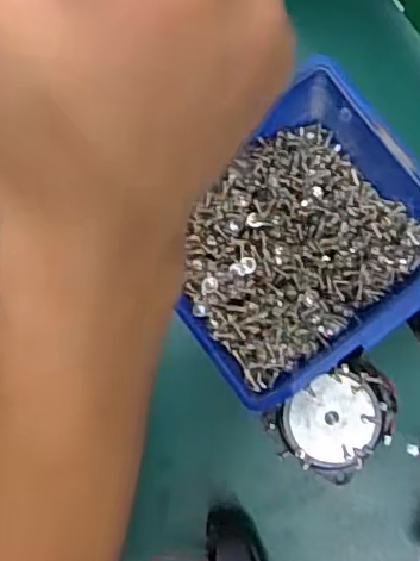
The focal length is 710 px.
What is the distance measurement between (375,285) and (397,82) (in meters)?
0.126

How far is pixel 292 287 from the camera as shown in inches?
12.53

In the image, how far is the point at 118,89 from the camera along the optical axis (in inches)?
6.14

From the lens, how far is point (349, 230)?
1.072 feet

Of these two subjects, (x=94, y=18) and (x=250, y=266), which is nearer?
(x=94, y=18)

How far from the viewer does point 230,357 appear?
31.5 cm

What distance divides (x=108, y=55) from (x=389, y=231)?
7.90 inches

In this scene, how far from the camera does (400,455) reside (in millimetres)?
336

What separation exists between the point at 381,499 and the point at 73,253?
22.1 centimetres

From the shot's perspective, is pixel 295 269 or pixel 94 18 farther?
pixel 295 269

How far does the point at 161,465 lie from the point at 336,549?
9.3 cm

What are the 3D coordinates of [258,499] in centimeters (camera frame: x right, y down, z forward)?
(2.4, 10.5, 34.7)

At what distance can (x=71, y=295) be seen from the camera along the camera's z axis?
19.4cm

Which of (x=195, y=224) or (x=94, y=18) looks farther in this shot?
(x=195, y=224)

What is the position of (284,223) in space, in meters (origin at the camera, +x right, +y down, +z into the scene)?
(0.035, -0.027, 0.328)

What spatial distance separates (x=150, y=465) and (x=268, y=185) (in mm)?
146

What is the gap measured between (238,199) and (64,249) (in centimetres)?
15.0

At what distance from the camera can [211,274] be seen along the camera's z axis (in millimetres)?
321

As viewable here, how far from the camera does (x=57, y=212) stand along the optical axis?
18.1 centimetres

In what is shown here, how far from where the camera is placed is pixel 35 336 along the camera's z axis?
20.0 centimetres

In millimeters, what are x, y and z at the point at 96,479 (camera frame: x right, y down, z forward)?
(-35, 63, 232)
